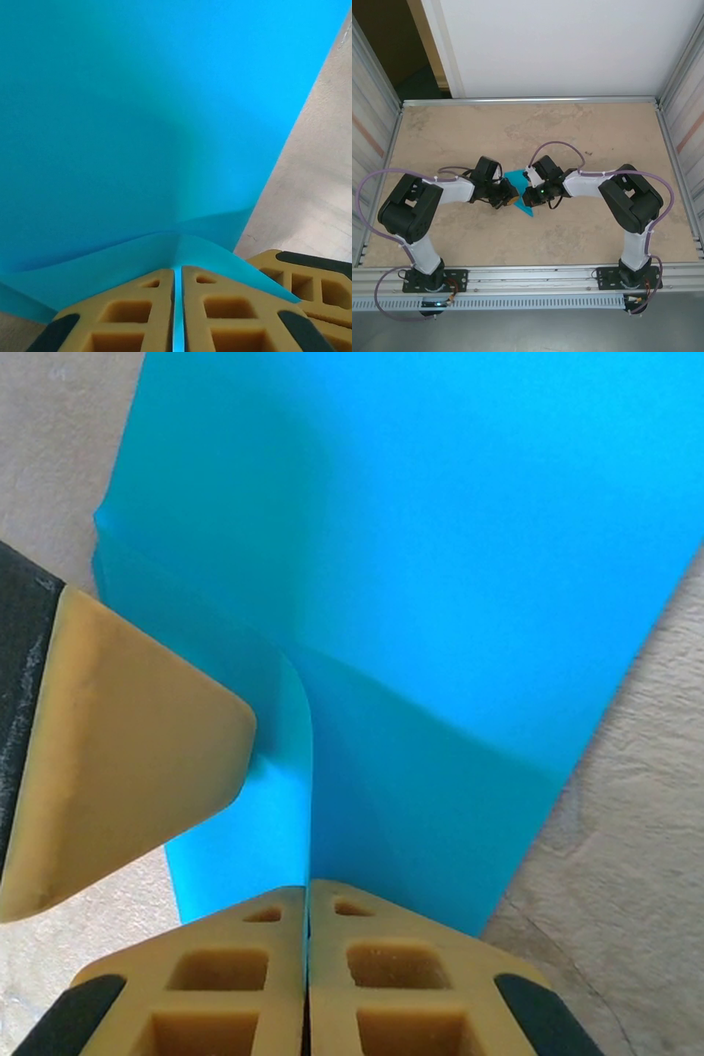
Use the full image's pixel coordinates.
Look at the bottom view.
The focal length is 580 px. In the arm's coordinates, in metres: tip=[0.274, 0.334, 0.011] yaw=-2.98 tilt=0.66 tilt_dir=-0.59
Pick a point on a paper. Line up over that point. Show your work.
Paper: at (458, 572)
Spot straight below the gripper: (315, 906)
Error right in the picture ≈ 0.025 m
Error up in the picture ≈ 0.052 m
Picture right, in the arm's axes = (cos(yaw), sin(yaw)) = (cos(-2.98), sin(-2.98)) = (-0.987, -0.161)
Picture up, in the arm's axes = (-sin(yaw), cos(yaw)) = (0.161, -0.987)
Move = error right × picture right + error up × picture up = 0.025 × (-0.987, -0.161) + 0.052 × (0.161, -0.987) = (-0.016, -0.055) m
Goal = tip + move = (0.274, 0.334) + (-0.016, -0.055) = (0.258, 0.279) m
Distance to move = √((-0.016)² + (-0.055)²) = 0.057 m
Lined up to begin with (within 0.02 m)? 0.057 ≥ 0.02, so no
